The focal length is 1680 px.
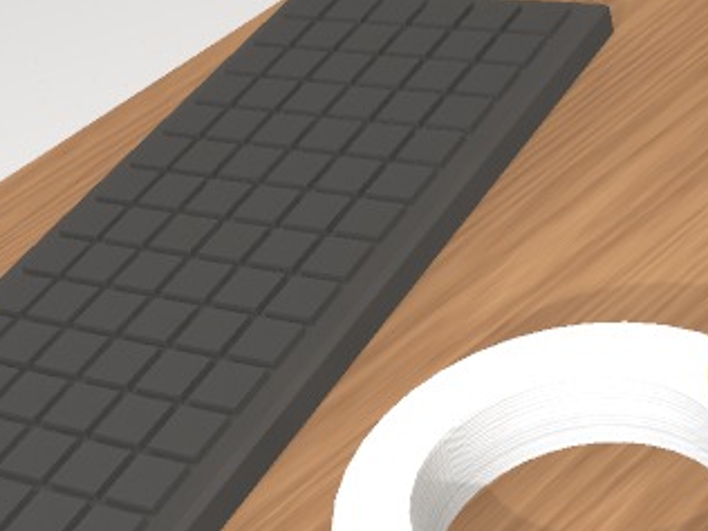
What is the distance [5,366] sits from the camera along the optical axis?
1.594 feet

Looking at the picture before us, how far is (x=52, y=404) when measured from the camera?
0.47 m

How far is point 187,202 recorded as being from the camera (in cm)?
53.5

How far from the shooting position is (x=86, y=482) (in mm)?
434

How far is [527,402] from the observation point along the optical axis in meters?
0.41

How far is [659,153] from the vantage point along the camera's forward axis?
1.691 feet
